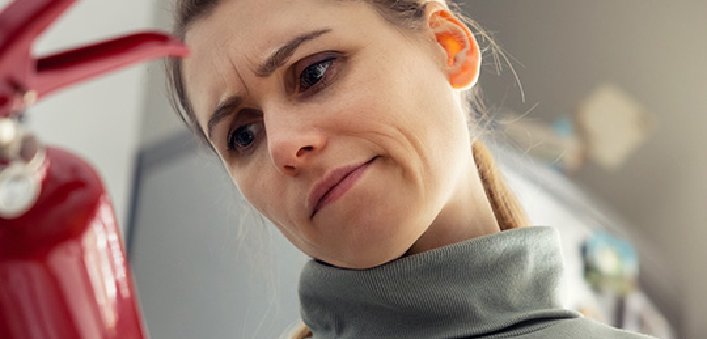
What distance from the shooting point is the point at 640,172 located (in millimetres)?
2731

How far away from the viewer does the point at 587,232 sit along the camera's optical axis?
219 centimetres

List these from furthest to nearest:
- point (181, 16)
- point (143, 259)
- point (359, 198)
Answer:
point (143, 259)
point (181, 16)
point (359, 198)

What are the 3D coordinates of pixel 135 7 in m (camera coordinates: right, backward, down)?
(-0.38, -1.97, -0.29)

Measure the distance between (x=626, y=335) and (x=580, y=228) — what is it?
1303 millimetres

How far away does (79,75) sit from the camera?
20.2 inches

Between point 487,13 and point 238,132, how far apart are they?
225cm

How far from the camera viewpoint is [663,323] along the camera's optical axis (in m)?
2.48

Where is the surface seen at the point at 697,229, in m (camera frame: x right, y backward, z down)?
(0.82, -2.63, 0.14)

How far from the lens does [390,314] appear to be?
95 centimetres

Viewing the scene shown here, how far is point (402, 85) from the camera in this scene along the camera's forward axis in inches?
36.0

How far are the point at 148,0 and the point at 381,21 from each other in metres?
1.13

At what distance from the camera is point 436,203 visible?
0.92 metres

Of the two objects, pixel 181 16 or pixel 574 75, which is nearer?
pixel 181 16

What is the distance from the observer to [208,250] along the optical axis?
6.30ft

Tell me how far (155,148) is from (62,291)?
5.01ft

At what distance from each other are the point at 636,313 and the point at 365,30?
60.4 inches

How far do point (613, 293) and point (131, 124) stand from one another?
1002mm

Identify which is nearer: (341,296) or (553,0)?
(341,296)

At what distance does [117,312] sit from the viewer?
54cm

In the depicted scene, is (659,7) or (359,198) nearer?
(359,198)

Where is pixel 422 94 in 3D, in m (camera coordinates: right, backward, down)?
(0.06, -0.93, -0.06)

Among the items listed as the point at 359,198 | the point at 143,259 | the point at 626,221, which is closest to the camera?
the point at 359,198
